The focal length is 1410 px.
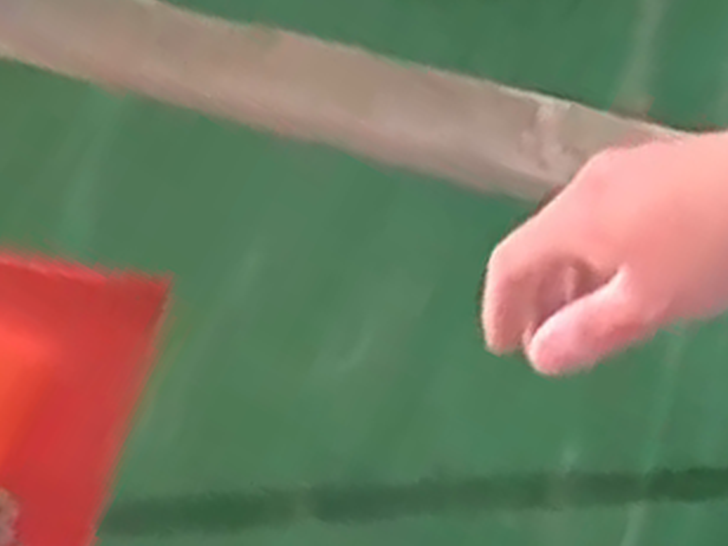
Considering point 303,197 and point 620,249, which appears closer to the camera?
point 620,249

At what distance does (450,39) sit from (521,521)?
0.864 meters

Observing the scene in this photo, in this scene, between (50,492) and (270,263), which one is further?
(270,263)

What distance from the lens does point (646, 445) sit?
1.867m

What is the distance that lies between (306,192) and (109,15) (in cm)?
83.0

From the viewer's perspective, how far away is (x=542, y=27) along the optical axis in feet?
7.114

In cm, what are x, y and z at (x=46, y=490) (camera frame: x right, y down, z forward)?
(-21.8, 14.9, 97.7)

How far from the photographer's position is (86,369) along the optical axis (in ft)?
3.280

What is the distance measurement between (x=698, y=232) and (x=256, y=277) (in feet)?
4.246

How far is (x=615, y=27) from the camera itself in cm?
214.8

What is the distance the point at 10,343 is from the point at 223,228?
0.729m

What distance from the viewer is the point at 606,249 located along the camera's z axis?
1.725 feet

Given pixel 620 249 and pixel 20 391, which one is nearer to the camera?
pixel 620 249

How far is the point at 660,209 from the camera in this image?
515mm

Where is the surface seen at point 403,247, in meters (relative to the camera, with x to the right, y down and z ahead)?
(0.048, -0.032, 1.750)

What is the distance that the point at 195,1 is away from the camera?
7.317 feet

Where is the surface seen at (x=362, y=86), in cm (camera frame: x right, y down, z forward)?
(-0.1, -11.4, 85.8)

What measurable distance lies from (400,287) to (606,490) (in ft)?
1.177

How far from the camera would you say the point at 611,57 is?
2.192m

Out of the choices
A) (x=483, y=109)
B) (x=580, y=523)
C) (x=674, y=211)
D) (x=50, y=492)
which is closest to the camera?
(x=674, y=211)

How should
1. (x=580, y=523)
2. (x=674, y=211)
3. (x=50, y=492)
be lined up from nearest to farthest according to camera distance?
(x=674, y=211), (x=50, y=492), (x=580, y=523)

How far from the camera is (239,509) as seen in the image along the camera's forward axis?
66.73 inches

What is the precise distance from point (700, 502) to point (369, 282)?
0.485 meters
